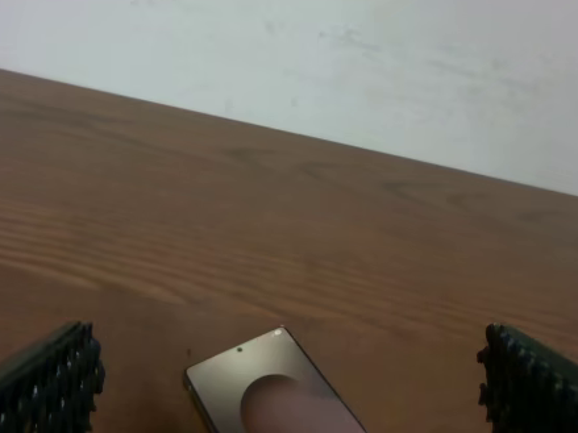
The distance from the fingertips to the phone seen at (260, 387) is 185 mm.
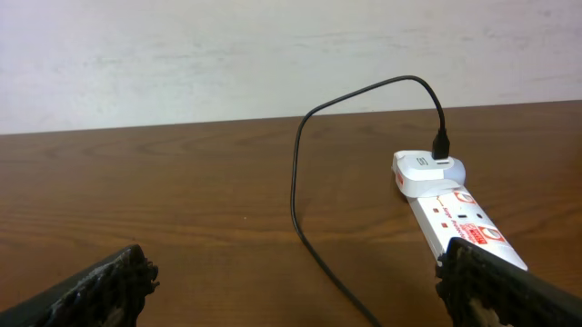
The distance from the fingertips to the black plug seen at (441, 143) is 290 mm.
